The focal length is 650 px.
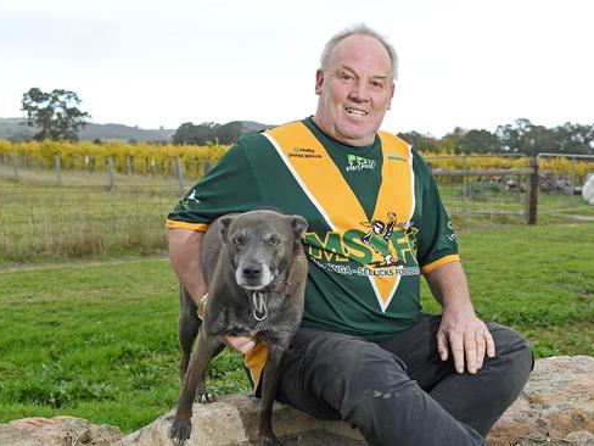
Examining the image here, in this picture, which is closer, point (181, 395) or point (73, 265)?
point (181, 395)

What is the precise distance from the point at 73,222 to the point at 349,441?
1061 centimetres

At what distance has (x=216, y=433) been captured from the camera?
2930mm

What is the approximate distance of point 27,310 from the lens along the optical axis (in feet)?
24.1

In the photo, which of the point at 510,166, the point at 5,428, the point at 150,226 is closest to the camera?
the point at 5,428

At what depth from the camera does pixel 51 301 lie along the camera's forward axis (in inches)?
305

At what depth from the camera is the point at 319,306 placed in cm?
289

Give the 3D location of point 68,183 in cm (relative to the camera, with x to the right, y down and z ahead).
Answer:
(-1020, -177, 2948)

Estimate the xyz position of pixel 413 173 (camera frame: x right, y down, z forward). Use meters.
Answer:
(0.61, -0.26, 3.39)

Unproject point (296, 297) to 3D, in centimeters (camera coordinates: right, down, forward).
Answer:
(0, 31, 269)

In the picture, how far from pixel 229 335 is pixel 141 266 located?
25.1 ft

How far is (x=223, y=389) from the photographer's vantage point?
4.92 m

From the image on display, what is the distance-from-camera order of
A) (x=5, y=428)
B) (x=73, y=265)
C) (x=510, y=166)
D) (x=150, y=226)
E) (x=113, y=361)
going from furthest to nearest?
1. (x=510, y=166)
2. (x=150, y=226)
3. (x=73, y=265)
4. (x=113, y=361)
5. (x=5, y=428)

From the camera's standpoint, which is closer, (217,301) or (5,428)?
(217,301)

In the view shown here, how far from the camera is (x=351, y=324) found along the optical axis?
2889mm

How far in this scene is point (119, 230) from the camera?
1180 centimetres

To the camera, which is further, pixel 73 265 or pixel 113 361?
pixel 73 265

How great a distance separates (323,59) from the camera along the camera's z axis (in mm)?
3318

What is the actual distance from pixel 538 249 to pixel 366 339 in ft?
32.2

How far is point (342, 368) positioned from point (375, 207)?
36.8 inches

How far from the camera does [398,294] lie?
3.03m

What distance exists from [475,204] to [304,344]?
64.5ft

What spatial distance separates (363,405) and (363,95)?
1529 millimetres
